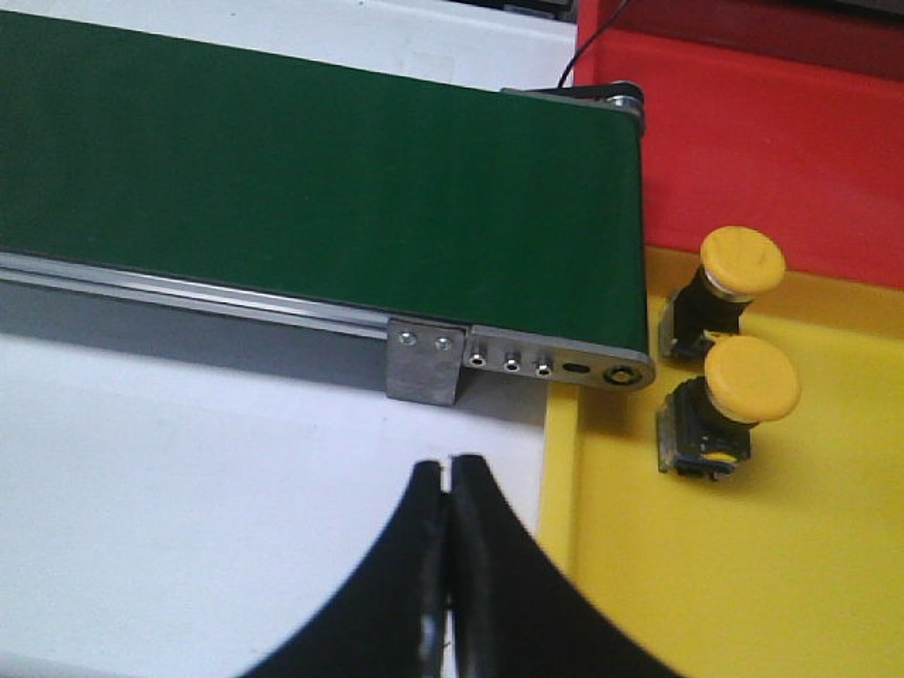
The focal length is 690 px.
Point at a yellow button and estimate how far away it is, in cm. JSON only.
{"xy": [742, 260], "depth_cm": 31.2}
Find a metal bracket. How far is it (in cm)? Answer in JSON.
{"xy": [425, 352], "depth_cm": 30.0}
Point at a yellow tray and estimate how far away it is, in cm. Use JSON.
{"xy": [764, 571], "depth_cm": 31.2}
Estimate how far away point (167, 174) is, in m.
0.32
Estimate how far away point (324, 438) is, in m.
0.33
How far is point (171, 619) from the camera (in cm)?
28.2
